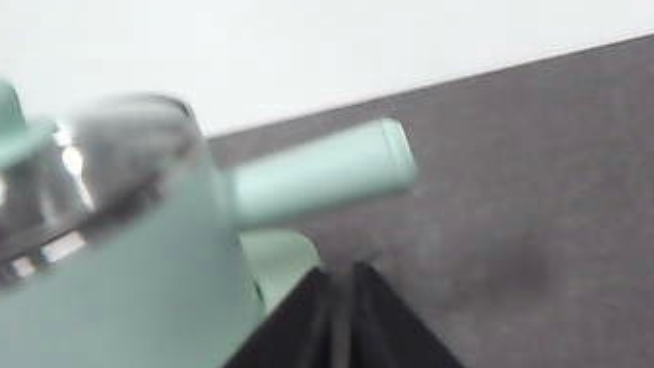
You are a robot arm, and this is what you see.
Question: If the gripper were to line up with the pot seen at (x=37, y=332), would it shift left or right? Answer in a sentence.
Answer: Measured against the claw, the pot seen at (x=37, y=332) lies left.

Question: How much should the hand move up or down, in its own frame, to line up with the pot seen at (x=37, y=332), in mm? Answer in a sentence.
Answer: In the gripper's own frame, the vertical correction needed to align with the pot seen at (x=37, y=332) is 117 millimetres down.

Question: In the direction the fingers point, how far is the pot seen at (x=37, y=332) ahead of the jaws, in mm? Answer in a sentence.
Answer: The fingertips would come level with the pot seen at (x=37, y=332) after a forward move of 148 millimetres.

